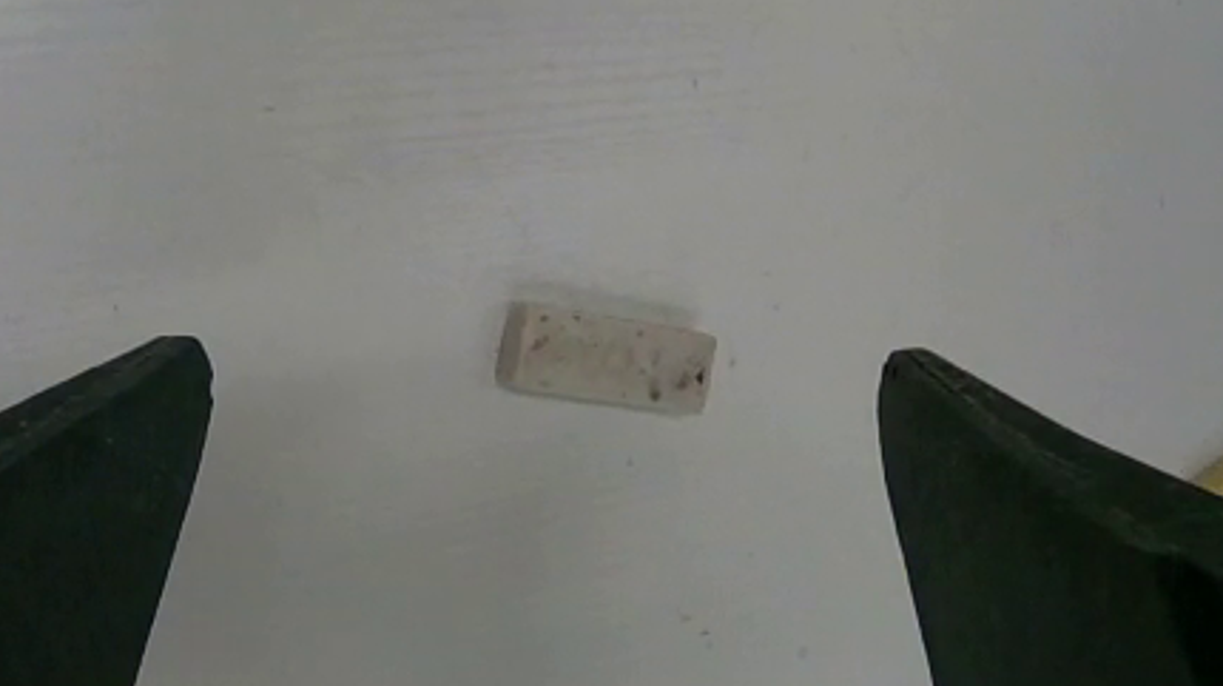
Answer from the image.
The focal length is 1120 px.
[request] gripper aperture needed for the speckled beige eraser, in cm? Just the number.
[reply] 2.0
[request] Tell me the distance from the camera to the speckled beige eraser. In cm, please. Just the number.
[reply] 26.5
